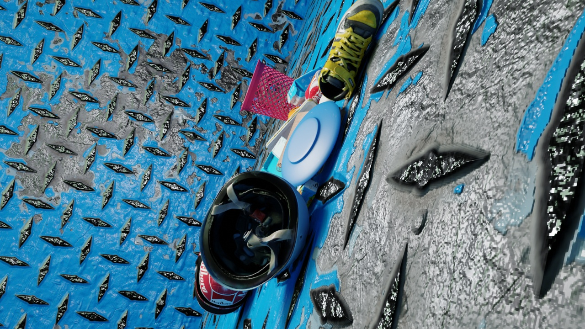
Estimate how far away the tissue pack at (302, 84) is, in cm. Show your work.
Edges: (318, 67), (298, 105)
Actual size ≈ 13.8 cm
Apparent size = √((318 − 298)² + (105 − 67)²) = 43 px
Focal length ≈ 420 px
Depth = focal length × actual size / apparent size = 420 × 13.8 / 43 = 134.8 cm
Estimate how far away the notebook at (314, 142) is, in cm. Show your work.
Edges: (334, 102), (290, 183)
Actual size ≈ 22.9 cm
Apparent size = √((334 − 290)² + (183 − 102)²) = 92 px
Depth = focal length × actual size / apparent size = 420 × 22.9 / 92 = 104.5 cm
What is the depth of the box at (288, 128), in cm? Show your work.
Edges: (312, 100), (267, 150)
Actual size ≈ 20.1 cm
Apparent size = √((312 − 267)² + (150 − 100)²) = 67 px
Depth = focal length × actual size / apparent size = 420 × 20.1 / 67 = 126.0 cm
